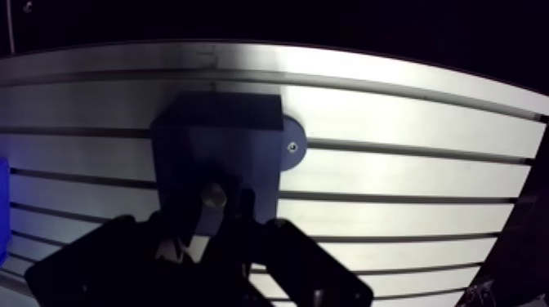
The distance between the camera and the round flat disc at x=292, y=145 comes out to 9.2 inches.
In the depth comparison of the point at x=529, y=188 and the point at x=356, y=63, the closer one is the point at x=356, y=63.
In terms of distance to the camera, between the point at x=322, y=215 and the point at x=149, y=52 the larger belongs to the point at x=322, y=215.
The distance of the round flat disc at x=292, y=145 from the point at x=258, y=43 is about 3.1 inches.
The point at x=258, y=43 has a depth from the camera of 8.3 inches.
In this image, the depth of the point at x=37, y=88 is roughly 8.6 inches.
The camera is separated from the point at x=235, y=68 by 8.5 inches.
